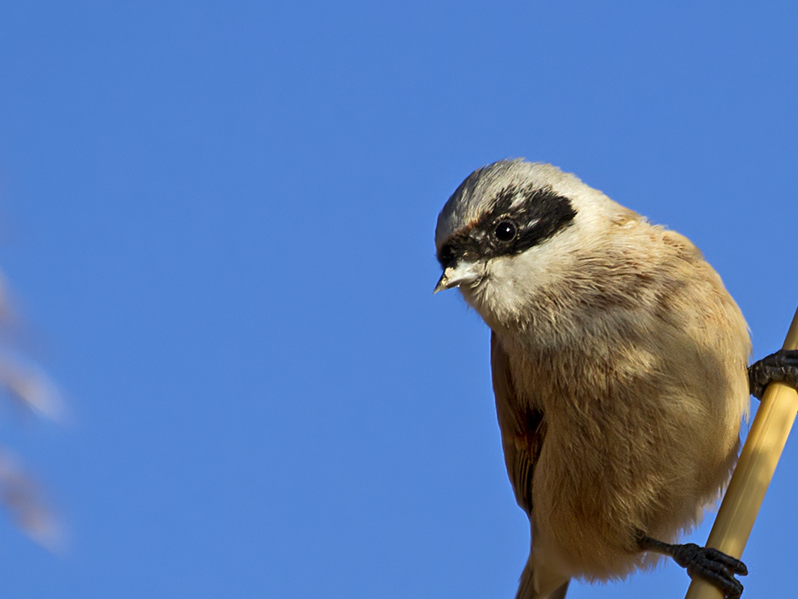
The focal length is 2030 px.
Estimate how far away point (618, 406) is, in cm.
30.1
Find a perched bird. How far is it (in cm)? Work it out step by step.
Pixel: (601, 379)
Endpoints: (547, 164), (644, 563)
Span in the image = √((644 − 547)² + (563 − 164)²) = 411 px
Real span ≈ 6.2 cm
Distance from the camera = focal length × real span ÷ span in the image = 2030 × 6.2 ÷ 411 = 30.6 cm
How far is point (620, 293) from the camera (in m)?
0.30
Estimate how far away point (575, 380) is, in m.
0.30
